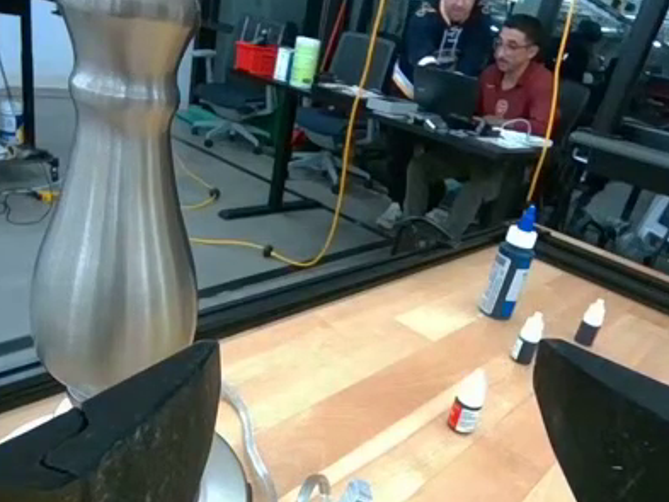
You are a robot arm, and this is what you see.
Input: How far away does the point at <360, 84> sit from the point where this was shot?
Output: approximately 96.9 inches
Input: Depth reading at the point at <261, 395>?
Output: approximately 14.8 inches
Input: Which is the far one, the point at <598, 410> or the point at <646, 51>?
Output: the point at <646, 51>
